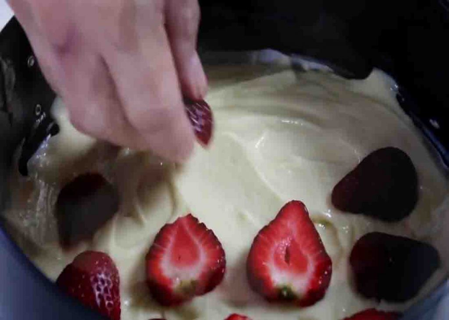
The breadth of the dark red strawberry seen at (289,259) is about 0.03 m.
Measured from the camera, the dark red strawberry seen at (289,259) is 0.39 m away.
